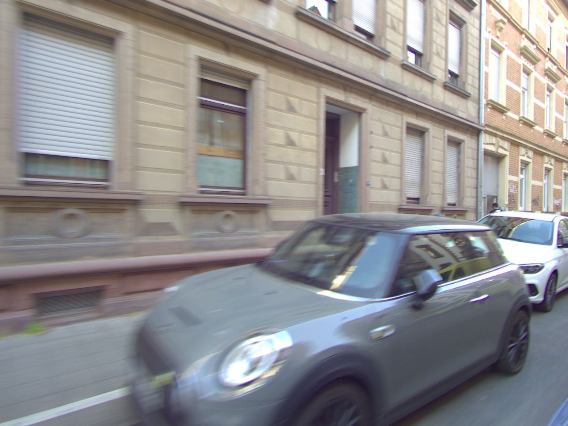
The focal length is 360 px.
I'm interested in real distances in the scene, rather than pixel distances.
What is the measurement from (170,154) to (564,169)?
1988cm

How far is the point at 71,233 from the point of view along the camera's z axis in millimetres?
4413

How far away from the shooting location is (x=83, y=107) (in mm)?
4667

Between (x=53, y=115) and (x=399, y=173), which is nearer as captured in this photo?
(x=53, y=115)

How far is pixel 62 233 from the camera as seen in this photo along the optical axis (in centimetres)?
434

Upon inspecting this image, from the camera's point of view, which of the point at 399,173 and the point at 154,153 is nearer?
the point at 154,153

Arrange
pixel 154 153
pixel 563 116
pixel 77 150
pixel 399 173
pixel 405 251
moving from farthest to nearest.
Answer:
pixel 563 116
pixel 399 173
pixel 154 153
pixel 77 150
pixel 405 251

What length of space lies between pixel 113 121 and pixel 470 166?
10.1 m

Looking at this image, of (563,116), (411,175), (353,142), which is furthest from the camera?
(563,116)

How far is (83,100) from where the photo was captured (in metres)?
4.65

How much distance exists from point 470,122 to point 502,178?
3718 millimetres

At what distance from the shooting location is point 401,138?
8.67 m

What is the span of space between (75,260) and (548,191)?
1948cm

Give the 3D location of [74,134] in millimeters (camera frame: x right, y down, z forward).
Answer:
(-2609, -948, 4579)

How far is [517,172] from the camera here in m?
13.5

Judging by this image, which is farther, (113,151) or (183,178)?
(183,178)

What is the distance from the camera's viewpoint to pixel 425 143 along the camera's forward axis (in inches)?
376

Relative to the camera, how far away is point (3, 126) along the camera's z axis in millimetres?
3990

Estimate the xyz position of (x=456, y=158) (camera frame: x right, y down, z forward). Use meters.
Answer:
(5.32, -1.60, 10.83)

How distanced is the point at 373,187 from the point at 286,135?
2.65 metres

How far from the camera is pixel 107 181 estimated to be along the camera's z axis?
489 centimetres

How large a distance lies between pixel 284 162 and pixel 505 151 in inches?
405

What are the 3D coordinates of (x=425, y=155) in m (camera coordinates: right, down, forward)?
(3.82, -1.50, 9.58)
